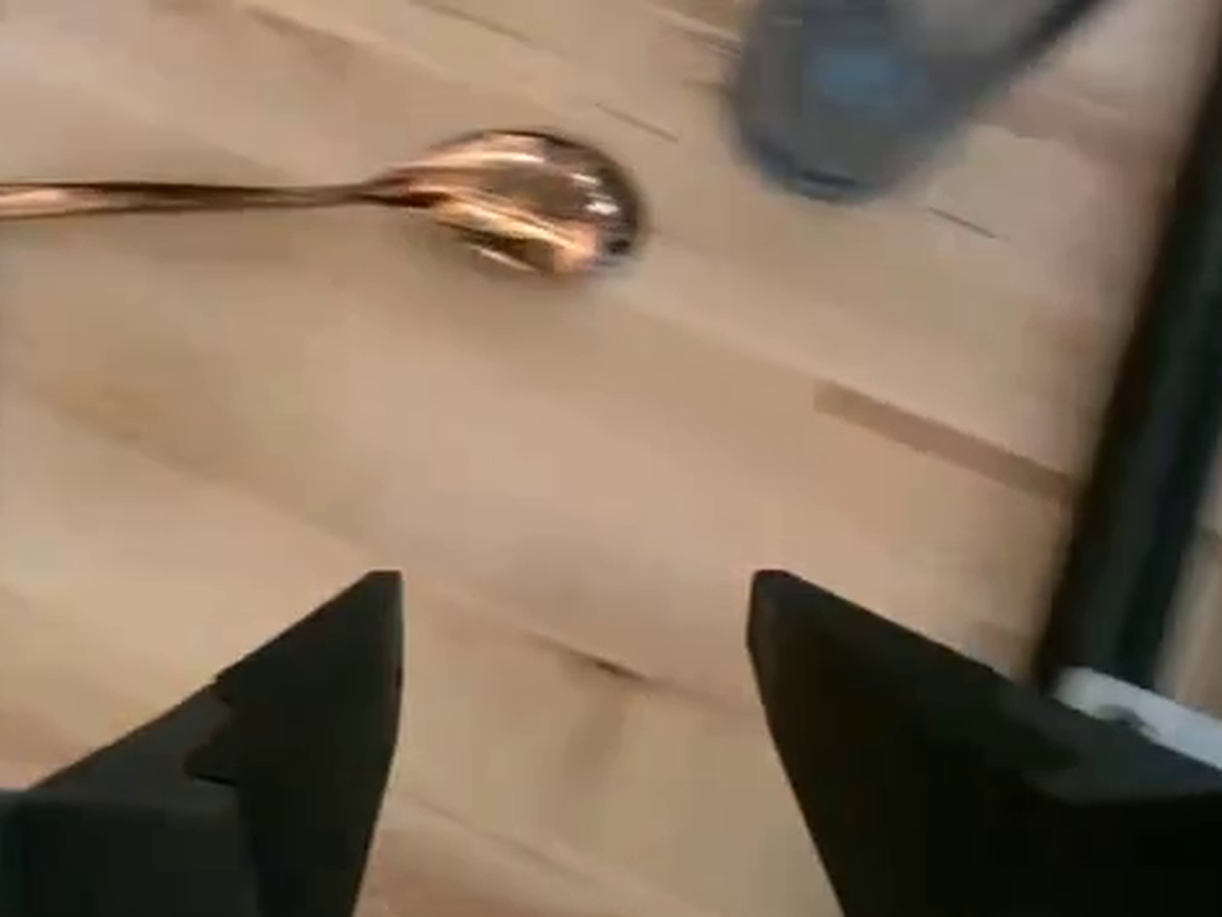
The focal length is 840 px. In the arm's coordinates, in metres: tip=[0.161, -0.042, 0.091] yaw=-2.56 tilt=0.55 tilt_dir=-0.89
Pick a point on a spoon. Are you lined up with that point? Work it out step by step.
Spoon: pixel (526, 192)
Where the gripper would land: (572, 620)
Error right in the image ≈ -0.012 m
Error up in the image ≈ 0.117 m
Image right, in the arm's axes = (cos(yaw), sin(yaw)) = (cos(-2.56), sin(-2.56)) = (-0.836, -0.549)
Image up, in the arm's axes = (-sin(yaw), cos(yaw)) = (0.549, -0.836)
Move = error right × image right + error up × image up = -0.012 × (-0.836, -0.549) + 0.117 × (0.549, -0.836) = (0.074, -0.091) m
Target = tip + move = (0.161, -0.042) + (0.074, -0.091) = (0.235, -0.133) m
Distance to move = √(0.074² + (-0.091)²) = 0.117 m
Lined up (within 0.02 m)? 0.117 ≥ 0.02, so no
